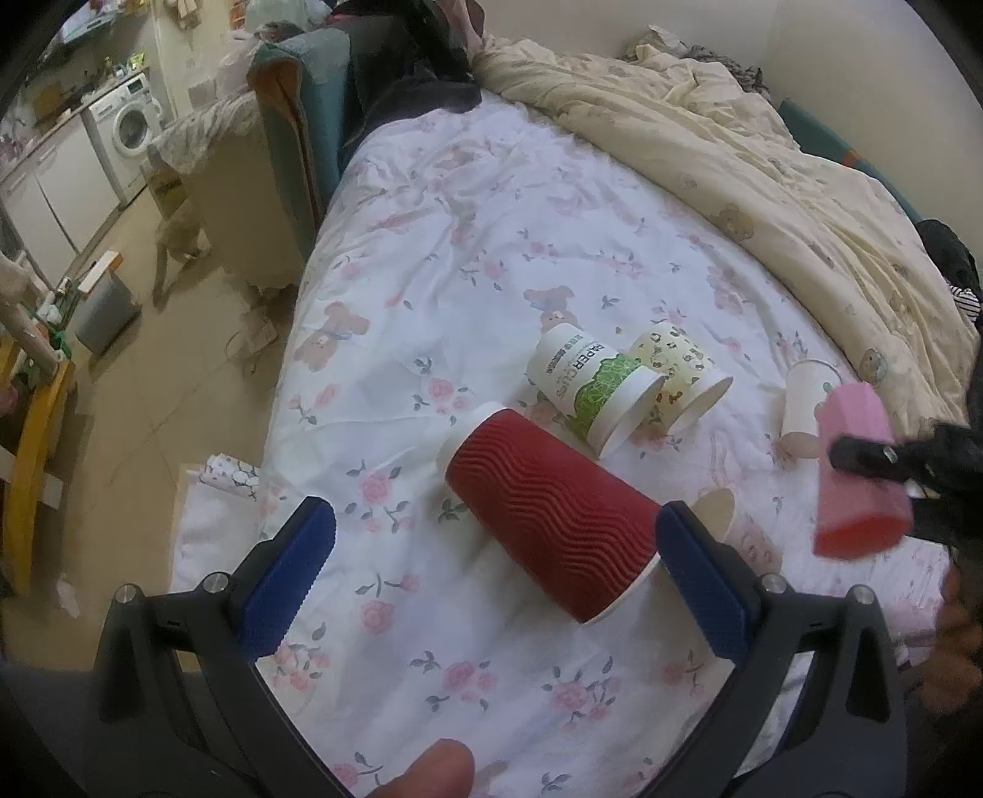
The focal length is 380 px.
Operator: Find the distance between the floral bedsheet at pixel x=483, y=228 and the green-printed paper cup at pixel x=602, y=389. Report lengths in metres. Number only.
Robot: 0.240
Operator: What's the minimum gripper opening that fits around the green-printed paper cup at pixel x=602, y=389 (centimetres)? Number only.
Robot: 6.0
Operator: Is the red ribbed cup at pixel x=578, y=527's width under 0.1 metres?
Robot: yes
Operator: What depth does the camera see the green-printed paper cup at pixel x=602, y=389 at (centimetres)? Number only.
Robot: 23.1
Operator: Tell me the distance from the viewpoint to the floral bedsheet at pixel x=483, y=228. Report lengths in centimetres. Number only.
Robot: 37.7
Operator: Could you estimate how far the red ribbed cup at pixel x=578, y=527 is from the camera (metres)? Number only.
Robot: 0.175
